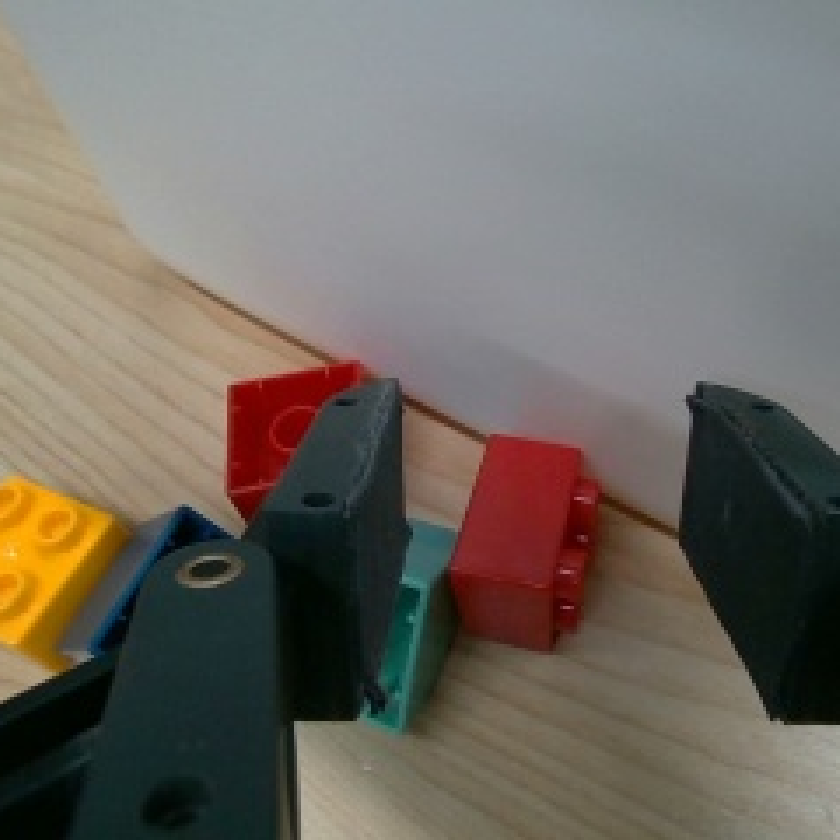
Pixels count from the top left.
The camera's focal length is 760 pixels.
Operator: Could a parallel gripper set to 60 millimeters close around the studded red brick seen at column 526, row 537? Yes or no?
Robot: yes
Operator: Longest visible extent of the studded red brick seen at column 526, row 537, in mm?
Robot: 41 millimeters
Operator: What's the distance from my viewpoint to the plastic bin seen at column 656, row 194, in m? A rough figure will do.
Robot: 0.10 meters
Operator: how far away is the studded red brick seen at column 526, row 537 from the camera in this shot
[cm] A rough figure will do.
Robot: 14 centimeters
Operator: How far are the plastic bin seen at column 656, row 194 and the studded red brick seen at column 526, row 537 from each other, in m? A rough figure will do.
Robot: 0.07 meters
